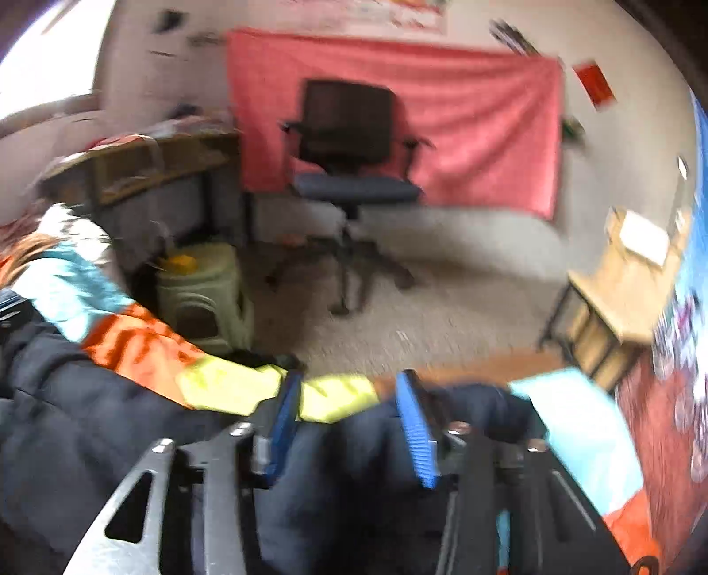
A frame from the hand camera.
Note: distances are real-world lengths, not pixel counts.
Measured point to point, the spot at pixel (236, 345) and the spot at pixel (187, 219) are 980 mm apart.
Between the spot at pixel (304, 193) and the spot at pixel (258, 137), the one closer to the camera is the spot at pixel (304, 193).
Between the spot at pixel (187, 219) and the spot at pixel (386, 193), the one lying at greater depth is the spot at pixel (187, 219).
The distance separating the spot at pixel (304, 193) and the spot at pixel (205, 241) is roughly 786 mm.
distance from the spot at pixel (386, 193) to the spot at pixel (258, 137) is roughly 799 mm
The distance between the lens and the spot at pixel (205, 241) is 1314 mm.
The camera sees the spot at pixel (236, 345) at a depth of 764 mm.
